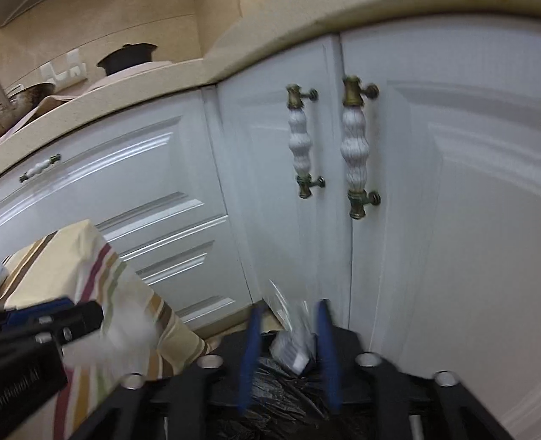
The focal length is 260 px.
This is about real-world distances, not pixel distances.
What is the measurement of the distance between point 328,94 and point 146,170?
438 millimetres

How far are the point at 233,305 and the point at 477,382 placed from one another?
2.284 feet

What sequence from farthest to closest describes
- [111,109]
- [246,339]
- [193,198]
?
[193,198], [111,109], [246,339]

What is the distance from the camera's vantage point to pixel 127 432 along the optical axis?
0.135ft

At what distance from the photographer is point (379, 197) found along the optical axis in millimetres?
212

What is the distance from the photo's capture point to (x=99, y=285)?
26.3 cm

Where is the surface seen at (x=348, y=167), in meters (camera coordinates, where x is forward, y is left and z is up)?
(0.196, -0.061, 0.042)

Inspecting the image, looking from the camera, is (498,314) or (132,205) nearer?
(498,314)

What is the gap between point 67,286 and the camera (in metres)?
0.20

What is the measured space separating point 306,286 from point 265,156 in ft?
0.74

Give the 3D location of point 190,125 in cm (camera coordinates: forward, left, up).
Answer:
(52.5, 17.5, 20.9)

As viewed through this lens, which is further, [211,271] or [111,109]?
[211,271]

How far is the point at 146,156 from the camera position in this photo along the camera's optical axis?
0.51 metres

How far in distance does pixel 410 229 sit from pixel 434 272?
4.0cm

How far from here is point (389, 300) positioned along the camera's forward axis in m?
0.24

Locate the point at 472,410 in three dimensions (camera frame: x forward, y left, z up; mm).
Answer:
(40, -55, -51)

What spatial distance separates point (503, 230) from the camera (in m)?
0.11

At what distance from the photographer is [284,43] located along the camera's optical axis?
0.23m

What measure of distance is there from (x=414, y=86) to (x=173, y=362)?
0.53 metres

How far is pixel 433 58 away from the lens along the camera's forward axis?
4.58 inches

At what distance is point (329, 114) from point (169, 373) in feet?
1.26

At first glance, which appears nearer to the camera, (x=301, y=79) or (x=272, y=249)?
(x=301, y=79)

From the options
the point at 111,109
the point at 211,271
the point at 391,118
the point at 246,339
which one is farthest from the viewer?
the point at 211,271
